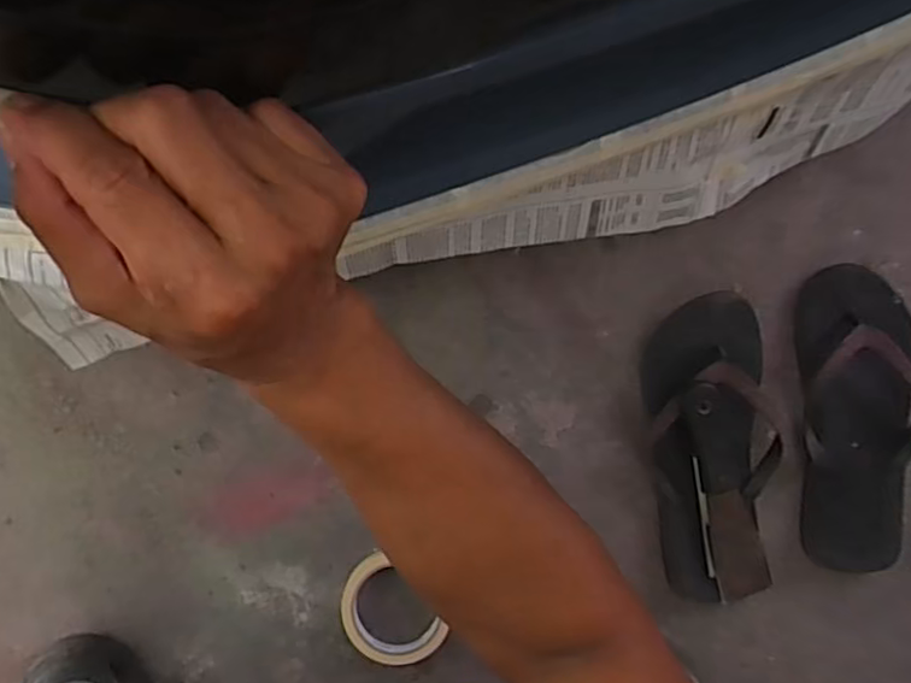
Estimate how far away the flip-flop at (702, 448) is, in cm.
66.0
